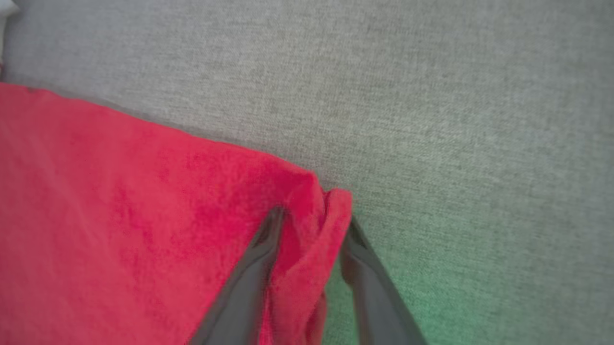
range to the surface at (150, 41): 12.8 cm
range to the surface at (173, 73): 12.2 cm
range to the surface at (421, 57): 10.2 cm
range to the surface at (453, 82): 9.9 cm
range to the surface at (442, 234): 9.3 cm
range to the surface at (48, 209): 11.6 cm
